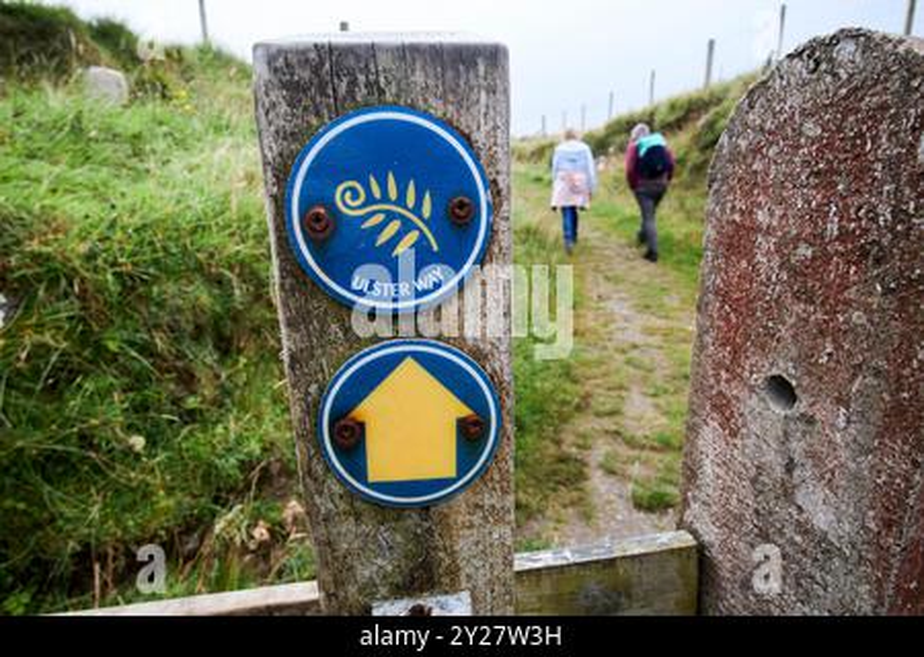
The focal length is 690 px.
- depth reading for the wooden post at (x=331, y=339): 33 centimeters
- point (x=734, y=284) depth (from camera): 44 centimeters
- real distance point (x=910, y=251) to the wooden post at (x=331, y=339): 30 centimeters
